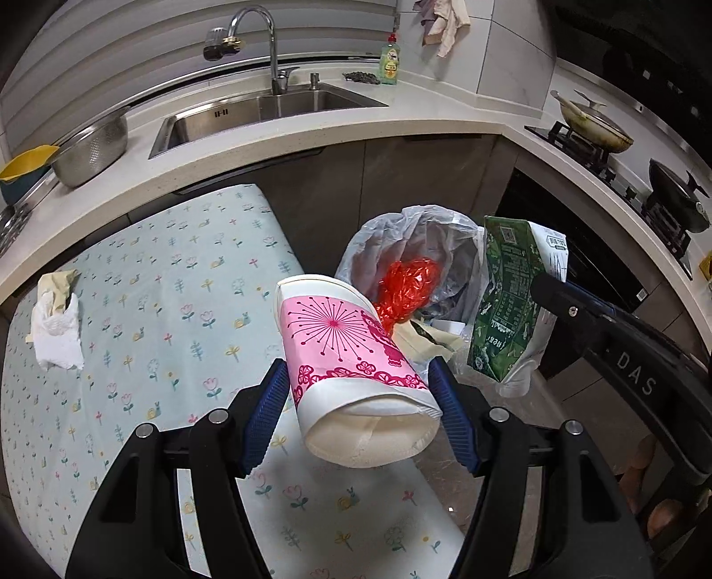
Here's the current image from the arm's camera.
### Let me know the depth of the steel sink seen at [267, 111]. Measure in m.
0.740 metres.

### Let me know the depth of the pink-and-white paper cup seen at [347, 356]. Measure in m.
0.097 metres.

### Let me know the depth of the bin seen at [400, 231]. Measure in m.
0.363 metres.

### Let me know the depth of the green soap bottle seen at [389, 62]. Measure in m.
0.751 metres.

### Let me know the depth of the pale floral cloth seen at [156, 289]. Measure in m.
0.278 metres.

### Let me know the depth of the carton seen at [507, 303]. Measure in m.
0.164 metres.

